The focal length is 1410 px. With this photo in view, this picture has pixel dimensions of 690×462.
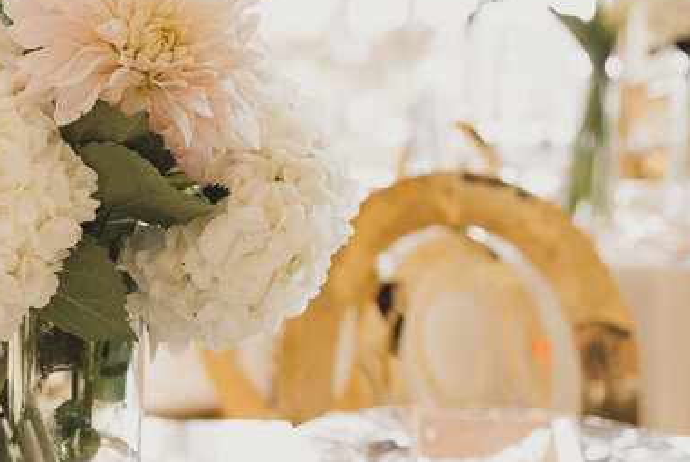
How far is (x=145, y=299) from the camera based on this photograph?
726 mm

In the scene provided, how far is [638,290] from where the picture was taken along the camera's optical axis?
2634 mm

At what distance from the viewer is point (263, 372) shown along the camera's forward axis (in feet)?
6.93

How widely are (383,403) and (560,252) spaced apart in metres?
0.28

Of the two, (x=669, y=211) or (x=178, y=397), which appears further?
(x=669, y=211)

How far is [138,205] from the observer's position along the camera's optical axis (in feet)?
2.24

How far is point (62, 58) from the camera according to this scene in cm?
64

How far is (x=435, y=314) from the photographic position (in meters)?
1.96

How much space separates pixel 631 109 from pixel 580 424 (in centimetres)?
461

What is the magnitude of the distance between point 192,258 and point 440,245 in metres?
1.10

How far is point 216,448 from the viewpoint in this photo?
134 centimetres

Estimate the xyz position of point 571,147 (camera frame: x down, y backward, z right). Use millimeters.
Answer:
(-172, -2961, 465)

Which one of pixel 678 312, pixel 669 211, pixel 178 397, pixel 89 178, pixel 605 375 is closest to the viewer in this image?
pixel 89 178

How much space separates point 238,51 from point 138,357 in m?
0.19

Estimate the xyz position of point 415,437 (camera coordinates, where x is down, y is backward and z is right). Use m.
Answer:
(0.18, -1.22, 0.06)

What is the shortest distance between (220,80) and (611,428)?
793mm

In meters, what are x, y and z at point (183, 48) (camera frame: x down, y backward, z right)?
(-0.09, -0.66, -0.08)

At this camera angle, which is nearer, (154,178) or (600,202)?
(154,178)

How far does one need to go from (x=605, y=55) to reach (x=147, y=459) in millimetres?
1687

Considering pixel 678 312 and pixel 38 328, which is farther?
pixel 678 312

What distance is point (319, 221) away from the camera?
72cm

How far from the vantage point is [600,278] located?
161cm

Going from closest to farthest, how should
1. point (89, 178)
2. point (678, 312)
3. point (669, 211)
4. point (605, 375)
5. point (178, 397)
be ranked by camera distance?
point (89, 178) < point (605, 375) < point (178, 397) < point (678, 312) < point (669, 211)
